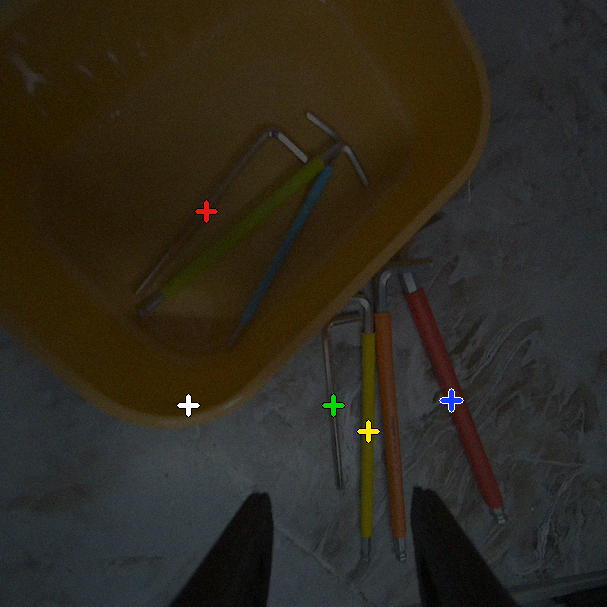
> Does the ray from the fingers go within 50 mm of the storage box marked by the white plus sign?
No.
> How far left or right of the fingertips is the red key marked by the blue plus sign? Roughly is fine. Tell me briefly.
81 mm to the right, more or less.
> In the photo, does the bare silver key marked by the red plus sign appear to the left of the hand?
Yes.
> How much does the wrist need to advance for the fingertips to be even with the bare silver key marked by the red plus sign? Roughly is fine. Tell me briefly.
148 mm in the pointing direction.
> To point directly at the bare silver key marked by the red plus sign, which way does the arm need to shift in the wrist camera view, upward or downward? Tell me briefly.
Up.
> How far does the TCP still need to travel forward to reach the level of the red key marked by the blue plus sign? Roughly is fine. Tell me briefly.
Roughly 137 mm.
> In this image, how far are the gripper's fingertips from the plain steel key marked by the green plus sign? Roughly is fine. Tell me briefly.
145 mm, roughly.
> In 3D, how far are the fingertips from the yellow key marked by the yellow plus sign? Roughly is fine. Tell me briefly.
My estimate: 148 mm.
